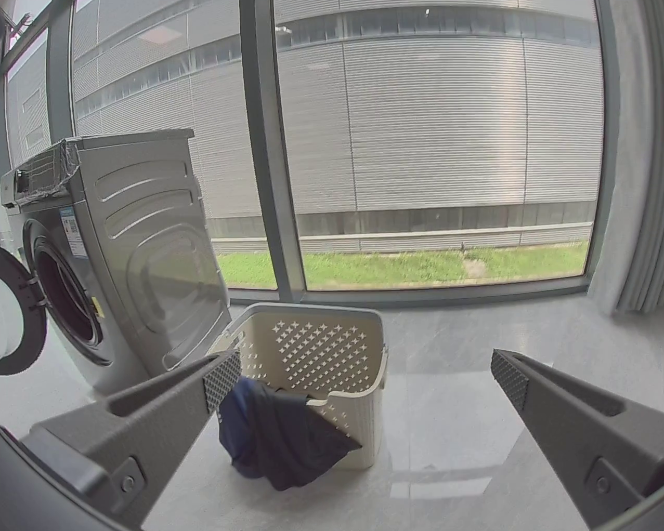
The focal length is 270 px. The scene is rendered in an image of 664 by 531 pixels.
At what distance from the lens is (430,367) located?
2.889 ft

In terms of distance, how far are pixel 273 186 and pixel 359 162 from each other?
0.350 meters

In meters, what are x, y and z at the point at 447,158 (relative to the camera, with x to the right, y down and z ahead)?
(0.452, -0.411, 0.942)

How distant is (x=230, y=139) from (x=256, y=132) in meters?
0.264

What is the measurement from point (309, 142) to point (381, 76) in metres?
0.392

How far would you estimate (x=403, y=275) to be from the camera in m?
1.214

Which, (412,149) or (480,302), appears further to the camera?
(480,302)

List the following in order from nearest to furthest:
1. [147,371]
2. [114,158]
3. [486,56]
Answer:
[114,158], [147,371], [486,56]

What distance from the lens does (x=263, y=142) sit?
2.948 ft

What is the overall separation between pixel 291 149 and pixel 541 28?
1163mm

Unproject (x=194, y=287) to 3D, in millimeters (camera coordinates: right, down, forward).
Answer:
(-405, 74, 767)

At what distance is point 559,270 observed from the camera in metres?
1.064

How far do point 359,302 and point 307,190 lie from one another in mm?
546

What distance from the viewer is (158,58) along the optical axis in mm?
958

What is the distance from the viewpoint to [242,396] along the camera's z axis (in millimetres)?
496

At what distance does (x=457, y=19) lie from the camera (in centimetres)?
67.5

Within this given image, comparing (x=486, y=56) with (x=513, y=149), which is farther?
(x=513, y=149)

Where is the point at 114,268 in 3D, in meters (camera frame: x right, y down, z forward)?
(-0.473, 0.025, 0.508)

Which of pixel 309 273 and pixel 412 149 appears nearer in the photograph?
pixel 412 149

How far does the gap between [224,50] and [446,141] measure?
40.24 inches

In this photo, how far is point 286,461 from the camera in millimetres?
501

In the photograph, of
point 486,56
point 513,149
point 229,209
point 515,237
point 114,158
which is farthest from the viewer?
point 229,209

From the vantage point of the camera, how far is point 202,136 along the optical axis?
3.584 ft
